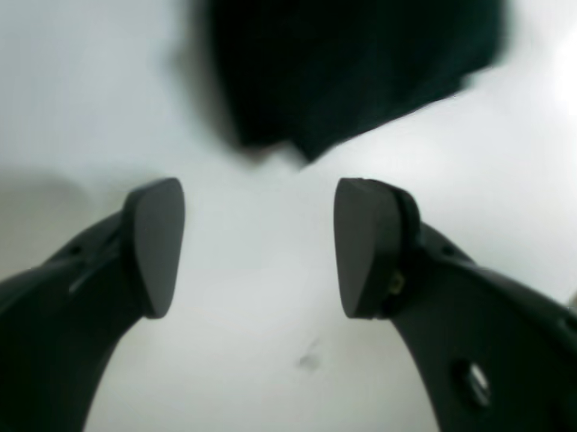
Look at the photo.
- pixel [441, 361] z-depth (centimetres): 7.5
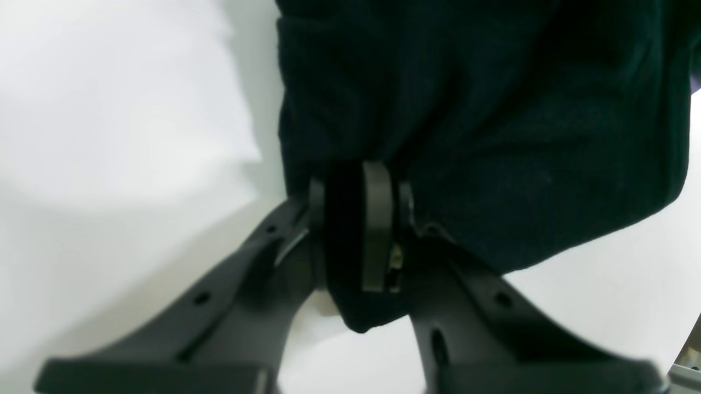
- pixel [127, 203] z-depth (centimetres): 10.4
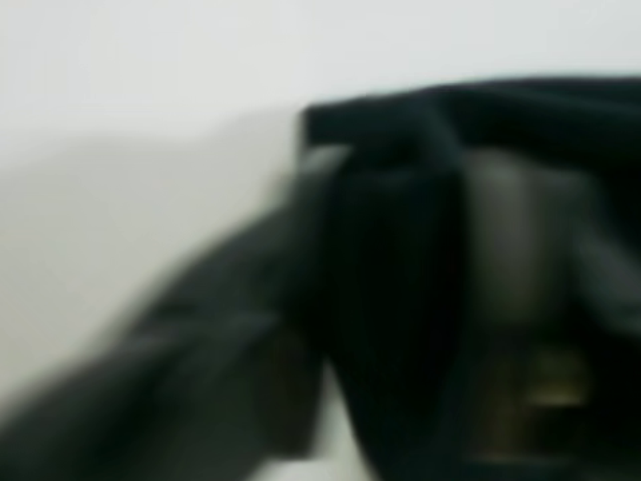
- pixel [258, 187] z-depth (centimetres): 17.9
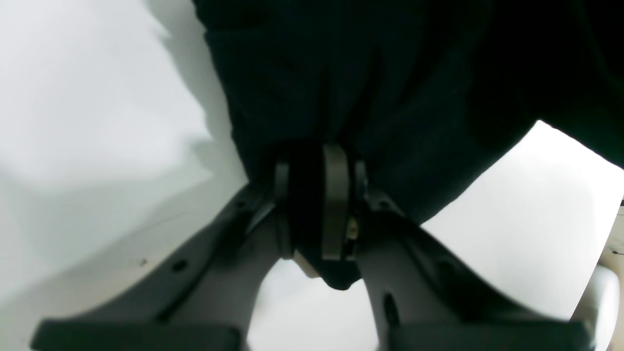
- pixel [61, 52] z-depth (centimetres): 8.3
